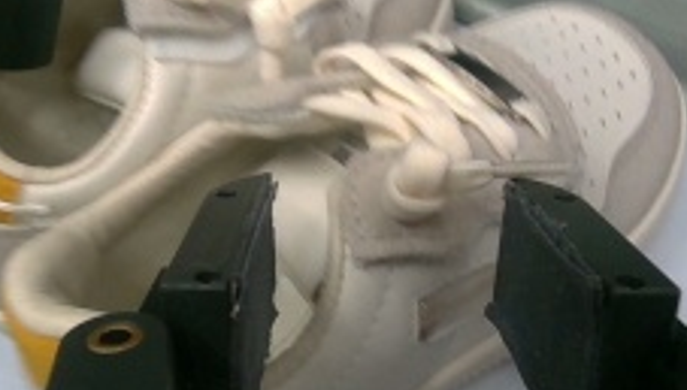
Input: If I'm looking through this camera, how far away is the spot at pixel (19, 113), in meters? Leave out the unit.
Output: 0.162
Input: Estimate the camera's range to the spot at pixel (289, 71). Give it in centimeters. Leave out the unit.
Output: 13.3
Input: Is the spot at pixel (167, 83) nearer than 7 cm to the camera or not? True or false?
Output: False.
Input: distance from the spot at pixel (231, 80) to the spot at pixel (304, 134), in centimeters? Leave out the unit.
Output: 2.8
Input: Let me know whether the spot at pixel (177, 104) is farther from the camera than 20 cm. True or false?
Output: False.
